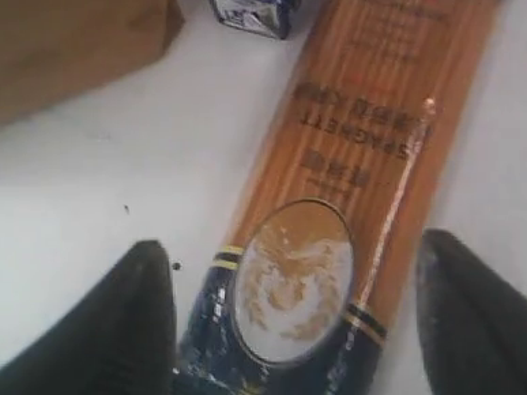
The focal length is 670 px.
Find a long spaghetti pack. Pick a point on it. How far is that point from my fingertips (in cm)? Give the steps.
Where the fingertips would meet: at (287, 298), depth ≈ 12.0 cm
Long spaghetti pack: at (297, 303), depth ≈ 29.7 cm
Forward = object depth - fingertip depth = 29.7 - 12.0 = 17.7 cm
Right of the fingertips ≈ 0.7 cm
Down from the fingertips ≈ 5.1 cm
Distance = sqrt(forward^2 + right^2 + down^2) = sqrt(17.7^2 + 0.7^2 + 5.1^2) = 18.4 cm
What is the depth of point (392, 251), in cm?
30.8
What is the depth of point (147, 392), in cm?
10.1
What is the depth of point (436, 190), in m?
0.33
